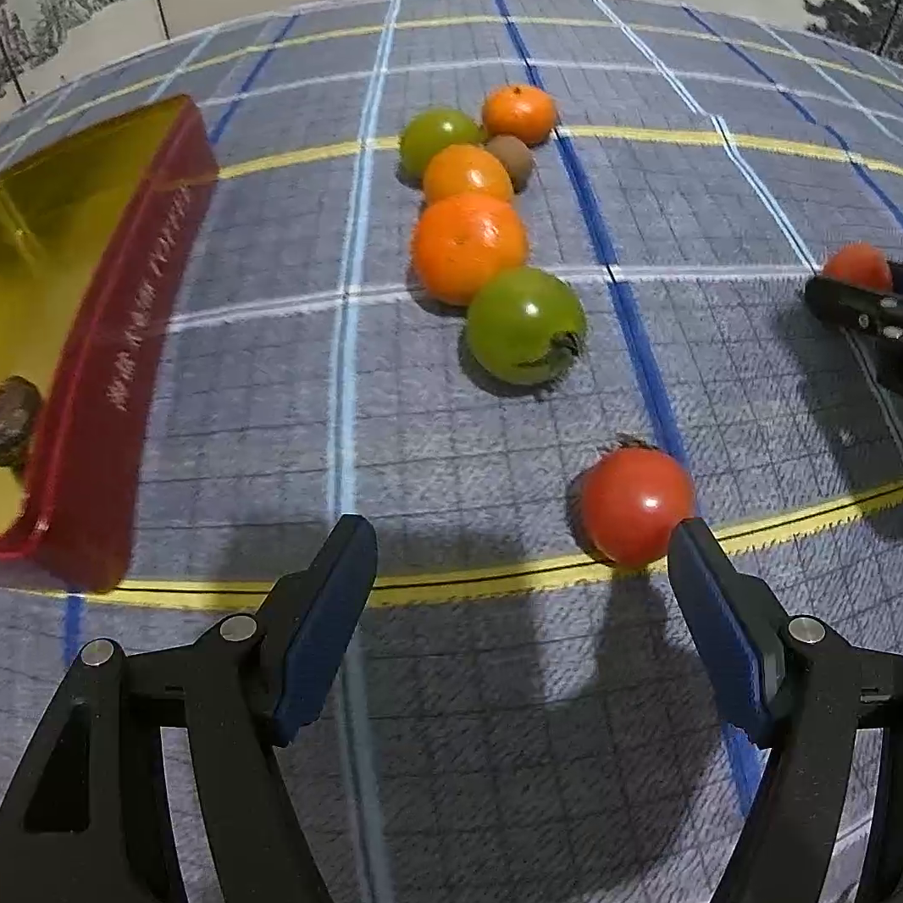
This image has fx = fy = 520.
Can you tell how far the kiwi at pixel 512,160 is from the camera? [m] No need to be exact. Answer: 0.21
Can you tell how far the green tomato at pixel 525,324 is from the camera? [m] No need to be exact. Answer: 0.15
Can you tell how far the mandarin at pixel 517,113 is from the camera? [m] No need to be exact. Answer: 0.23
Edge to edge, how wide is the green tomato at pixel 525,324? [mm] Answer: 37
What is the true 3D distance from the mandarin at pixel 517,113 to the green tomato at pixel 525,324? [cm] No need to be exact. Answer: 14
